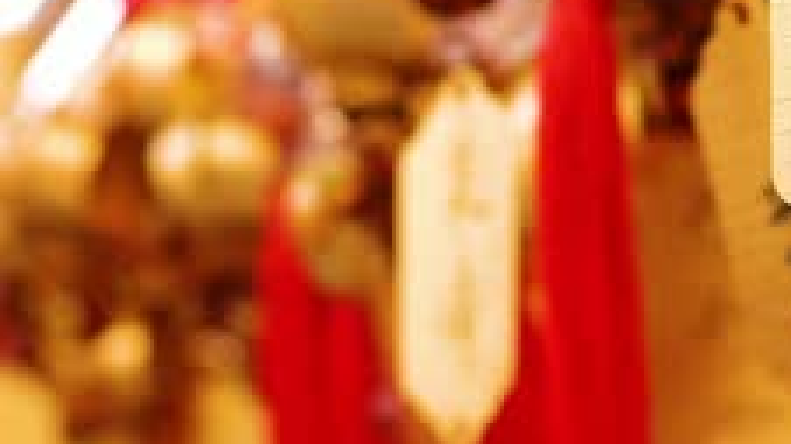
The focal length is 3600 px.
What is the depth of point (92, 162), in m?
0.882
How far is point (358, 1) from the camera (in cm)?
72.9
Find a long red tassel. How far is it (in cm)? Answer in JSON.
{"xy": [589, 305], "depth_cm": 64.9}
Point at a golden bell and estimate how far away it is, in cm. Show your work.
Location: (211, 169)
Endpoints: (148, 169), (278, 169)
Span in pixels = 278 − 148 = 130 px
Actual span ≈ 3.0 cm
Depth = focal length × actual span ÷ span in pixels = 3600 × 3.0 ÷ 130 = 83.1 cm
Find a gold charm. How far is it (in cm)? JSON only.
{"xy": [782, 239], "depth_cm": 61.4}
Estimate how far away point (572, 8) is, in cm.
65.5
